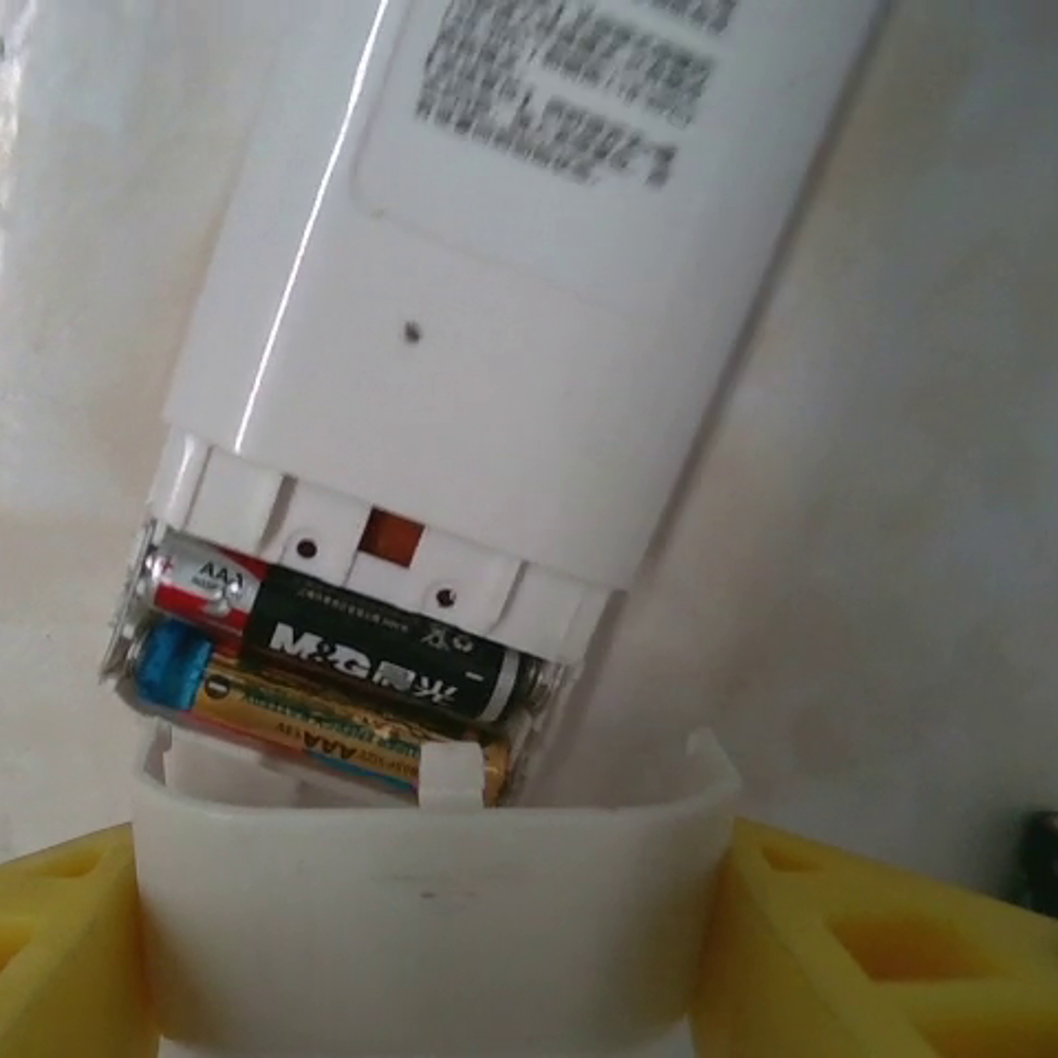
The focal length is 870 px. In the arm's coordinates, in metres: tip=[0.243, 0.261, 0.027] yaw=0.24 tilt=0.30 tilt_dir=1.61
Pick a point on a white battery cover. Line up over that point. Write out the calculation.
White battery cover: pixel (419, 884)
Spot straight below the gripper: (425, 866)
Gap right in the image ≈ -0.003 m
Gap up in the image ≈ 0.010 m (measured parallel to the ground, though from here the point appears below the landing spot)
Image right, in the arm's axes = (cos(yaw), sin(yaw)) = (cos(0.24), sin(0.24)) = (0.971, 0.238)
Image up, in the arm's axes = (-sin(yaw), cos(yaw)) = (-0.238, 0.971)
Move = gap right × image right + gap up × image up = -0.003 × (0.971, 0.238) + 0.010 × (-0.238, 0.971) = (-0.005, 0.009) m
New position = tip + move = (0.243, 0.261) + (-0.005, 0.009) = (0.238, 0.270) m
Distance to move = √((-0.005)² + 0.009²) = 0.010 m
Lined up to begin with (within 0.02 m)? 0.010 < 0.02, so yes
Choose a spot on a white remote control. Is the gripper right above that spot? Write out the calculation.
White remote control: pixel (486, 265)
Spot straight below the gripper: (425, 866)
Gap right in the image ≈ 0.006 m
Gap up in the image ≈ 0.062 m
Image right, in the arm's axes = (cos(yaw), sin(yaw)) = (cos(0.24), sin(0.24)) = (0.971, 0.238)
Image up, in the arm's axes = (-sin(yaw), cos(yaw)) = (-0.238, 0.971)
Move = gap right × image right + gap up × image up = 0.006 × (0.971, 0.238) + 0.062 × (-0.238, 0.971) = (-0.009, 0.062) m
New position = tip + move = (0.243, 0.261) + (-0.009, 0.062) = (0.234, 0.323) m
Distance to move = √((-0.009)² + 0.062²) = 0.063 m
Lined up (within 0.02 m)? 0.063 ≥ 0.02, so no
